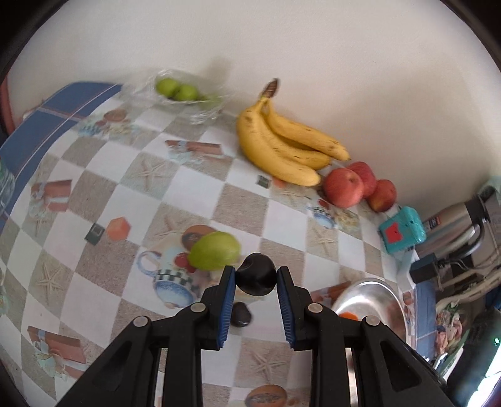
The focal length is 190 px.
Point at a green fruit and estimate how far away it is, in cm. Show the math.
Location: (218, 249)
Edge pixels: (190, 263), (237, 240)
Apparent size = √((237 - 190)² + (263 - 240)²) = 52 px
Real size ≈ 5.4 cm
Distance = focal length · real size / apparent size = 190 · 5.4 / 52 = 19.7 cm
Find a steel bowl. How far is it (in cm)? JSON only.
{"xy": [368, 297], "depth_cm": 25.7}
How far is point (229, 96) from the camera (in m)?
0.294
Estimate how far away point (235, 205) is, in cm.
25.3
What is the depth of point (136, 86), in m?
0.254
